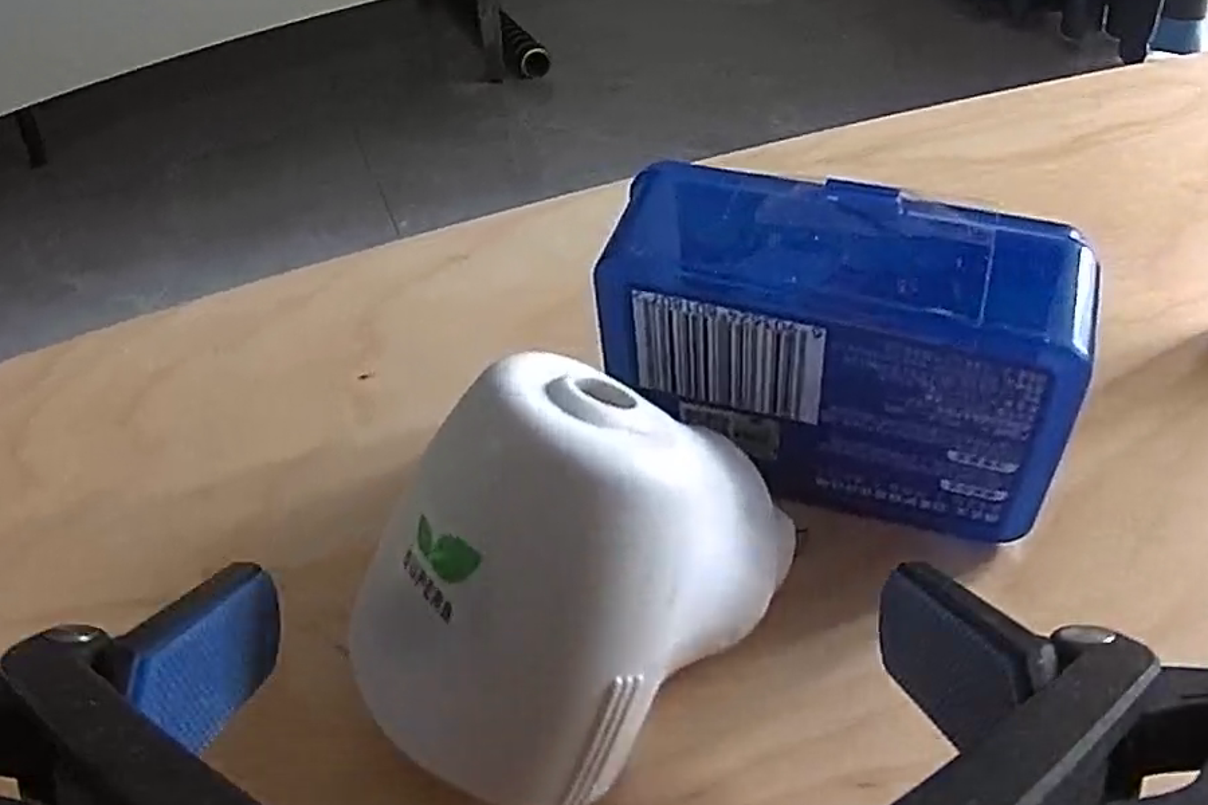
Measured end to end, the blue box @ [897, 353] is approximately 8.9 cm.
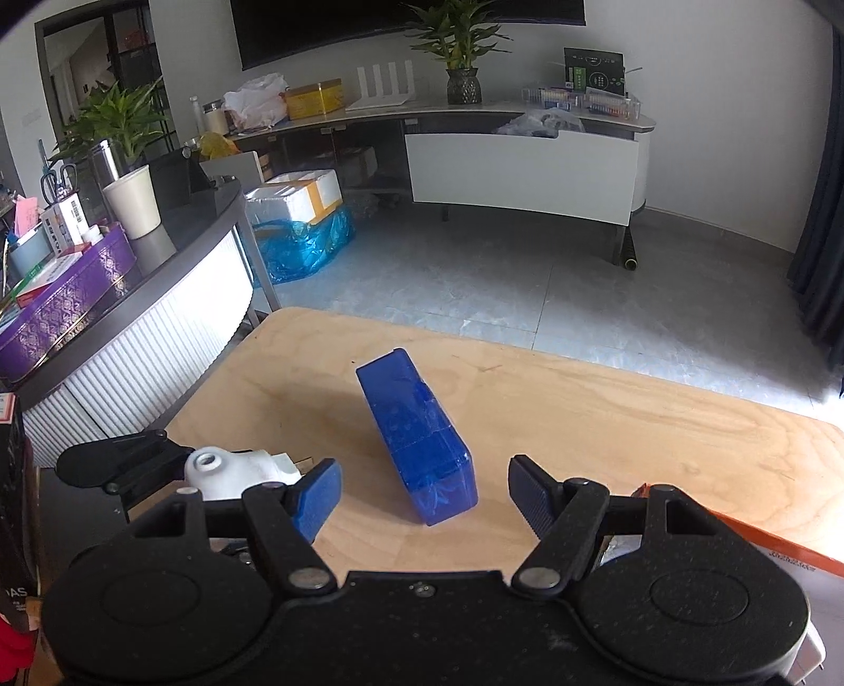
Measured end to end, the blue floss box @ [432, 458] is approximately 9.6 cm.
